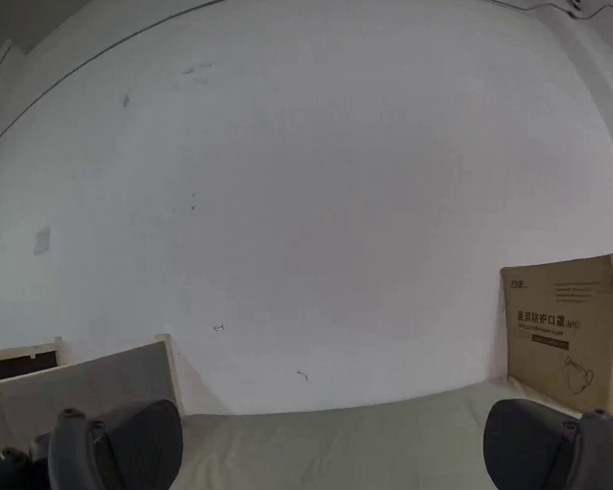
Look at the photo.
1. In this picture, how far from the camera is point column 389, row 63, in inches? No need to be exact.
Roughly 48 in from the viewpoint.
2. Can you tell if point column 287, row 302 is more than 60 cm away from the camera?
yes
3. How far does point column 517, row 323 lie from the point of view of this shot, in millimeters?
874 mm.
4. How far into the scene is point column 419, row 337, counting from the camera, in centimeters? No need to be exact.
Somewhere near 100 cm.
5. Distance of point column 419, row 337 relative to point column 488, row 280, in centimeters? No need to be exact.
Close to 41 cm.
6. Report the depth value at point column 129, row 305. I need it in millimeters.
About 1152 mm from the camera.
